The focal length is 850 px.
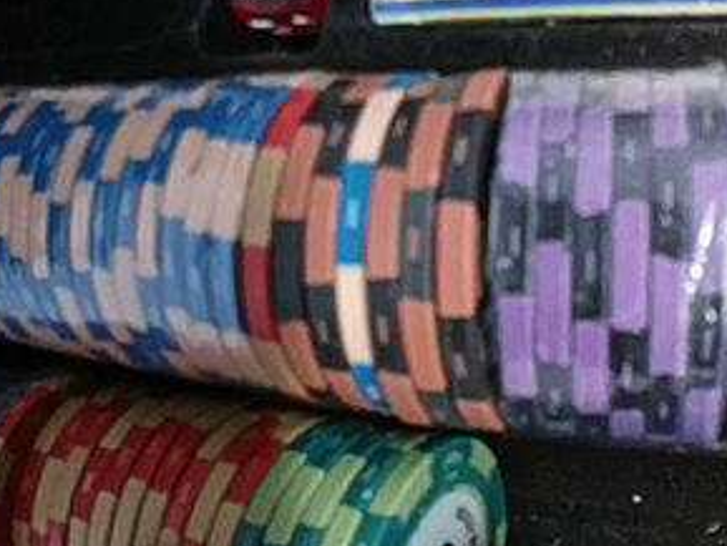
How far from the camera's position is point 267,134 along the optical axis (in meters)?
0.087

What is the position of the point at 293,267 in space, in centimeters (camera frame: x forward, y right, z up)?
(8.3, -0.7, 0.0)

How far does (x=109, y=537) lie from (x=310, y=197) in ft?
0.169

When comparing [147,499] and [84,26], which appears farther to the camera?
[84,26]

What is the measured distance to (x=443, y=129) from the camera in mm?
79

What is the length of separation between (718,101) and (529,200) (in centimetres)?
2.0

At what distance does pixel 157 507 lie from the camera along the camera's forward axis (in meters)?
0.098

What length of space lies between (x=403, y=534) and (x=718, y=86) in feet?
0.188

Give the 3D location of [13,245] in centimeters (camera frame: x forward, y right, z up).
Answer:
(9.9, -4.3, 0.3)

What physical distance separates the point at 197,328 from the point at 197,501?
0.022 meters

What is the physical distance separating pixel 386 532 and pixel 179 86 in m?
0.058

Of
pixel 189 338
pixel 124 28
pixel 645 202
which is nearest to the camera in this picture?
pixel 645 202

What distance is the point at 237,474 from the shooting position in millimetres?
97

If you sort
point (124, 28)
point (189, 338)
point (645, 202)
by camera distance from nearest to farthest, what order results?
point (645, 202)
point (189, 338)
point (124, 28)

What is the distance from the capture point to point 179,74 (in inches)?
4.35

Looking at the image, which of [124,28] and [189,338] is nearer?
[189,338]

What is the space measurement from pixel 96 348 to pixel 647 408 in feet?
0.220

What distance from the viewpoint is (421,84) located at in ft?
0.286

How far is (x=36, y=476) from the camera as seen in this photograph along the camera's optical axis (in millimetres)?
106

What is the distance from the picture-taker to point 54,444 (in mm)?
107

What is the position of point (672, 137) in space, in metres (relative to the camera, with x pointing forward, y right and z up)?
(0.071, 0.027, 0.011)

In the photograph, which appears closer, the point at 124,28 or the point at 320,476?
the point at 320,476

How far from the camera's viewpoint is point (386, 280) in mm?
79
